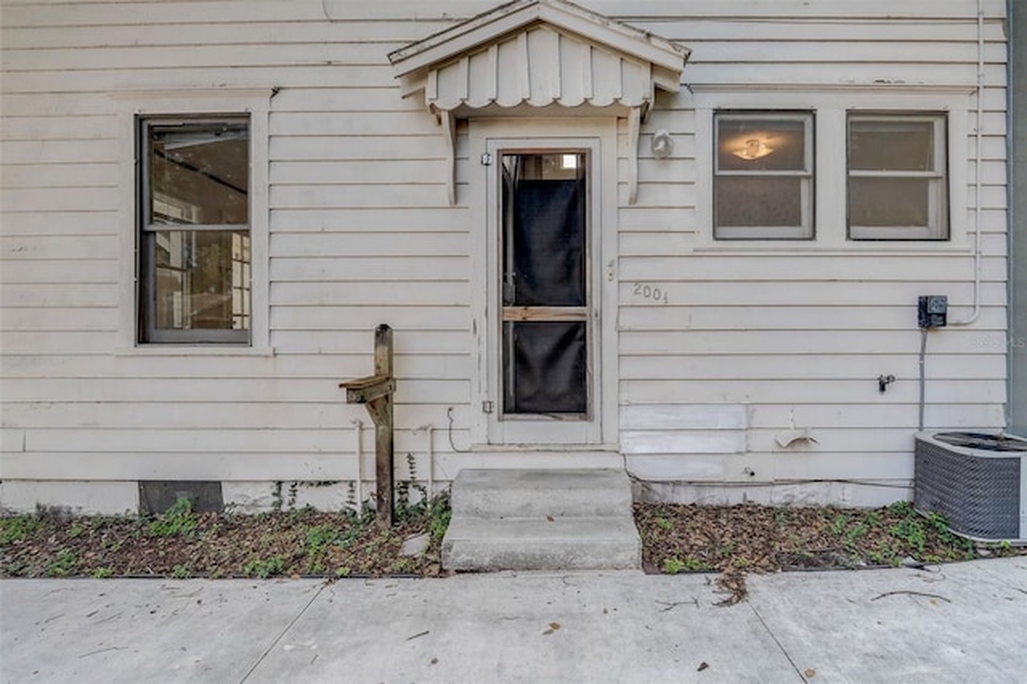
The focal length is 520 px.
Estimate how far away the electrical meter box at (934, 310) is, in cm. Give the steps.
Edges: (932, 295), (932, 328)
Actual size ≈ 20.9 cm
Size in the image = 328 - 295 = 33 px
Distance from the camera = focal length * actual size / size in the image = 520 * 20.9 / 33 = 329.3 cm
